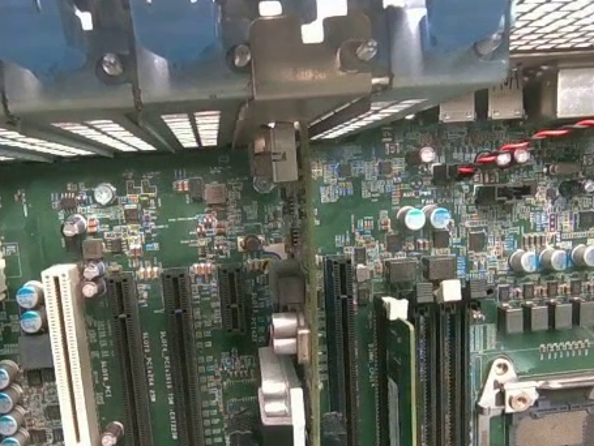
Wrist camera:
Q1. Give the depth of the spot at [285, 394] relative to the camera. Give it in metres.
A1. around 0.140 m

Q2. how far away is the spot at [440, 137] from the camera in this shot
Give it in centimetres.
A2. around 20.3 cm

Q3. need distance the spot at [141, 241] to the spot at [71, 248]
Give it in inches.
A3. around 1.0 in

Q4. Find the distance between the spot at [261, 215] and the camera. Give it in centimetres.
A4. around 19.5 cm

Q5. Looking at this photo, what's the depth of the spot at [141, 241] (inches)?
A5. around 7.4 in

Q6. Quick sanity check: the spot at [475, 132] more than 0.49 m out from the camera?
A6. no

